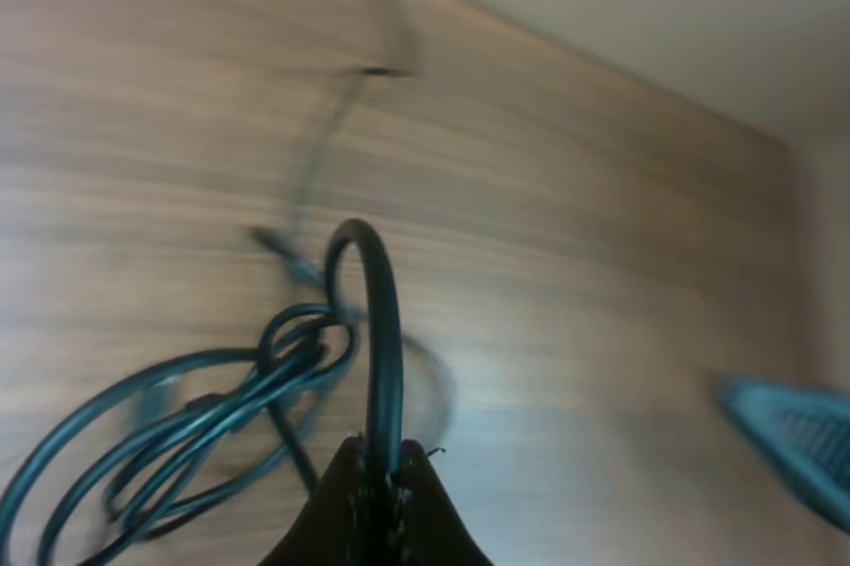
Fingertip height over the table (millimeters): 269
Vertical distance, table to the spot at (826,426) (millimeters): 240
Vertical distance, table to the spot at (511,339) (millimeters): 0
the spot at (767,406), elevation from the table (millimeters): 218
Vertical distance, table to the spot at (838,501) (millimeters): 241
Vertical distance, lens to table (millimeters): 356
